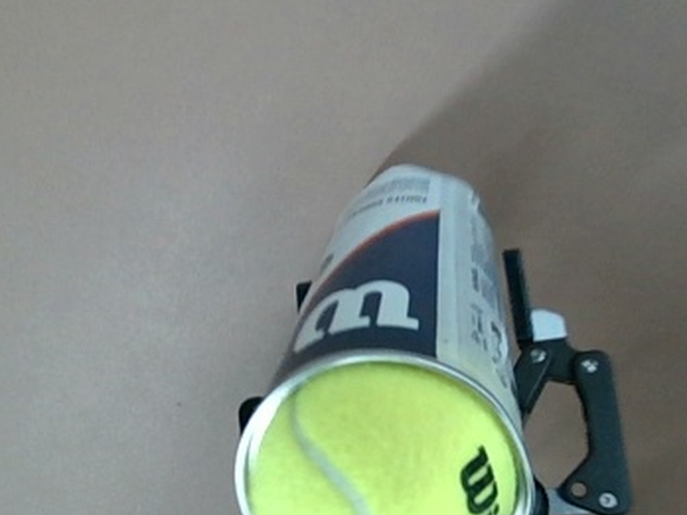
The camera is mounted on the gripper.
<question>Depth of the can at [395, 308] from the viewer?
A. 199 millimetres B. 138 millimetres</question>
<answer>A</answer>
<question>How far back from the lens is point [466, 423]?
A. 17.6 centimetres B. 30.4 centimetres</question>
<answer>A</answer>
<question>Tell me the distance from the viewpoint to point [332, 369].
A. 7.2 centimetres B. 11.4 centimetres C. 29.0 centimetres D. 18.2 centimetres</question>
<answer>D</answer>
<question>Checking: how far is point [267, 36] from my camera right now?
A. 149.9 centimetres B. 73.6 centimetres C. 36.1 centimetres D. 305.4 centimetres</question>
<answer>C</answer>
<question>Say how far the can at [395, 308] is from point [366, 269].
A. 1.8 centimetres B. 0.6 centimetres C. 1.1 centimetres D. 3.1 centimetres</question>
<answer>D</answer>
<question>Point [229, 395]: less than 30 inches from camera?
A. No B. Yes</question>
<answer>B</answer>
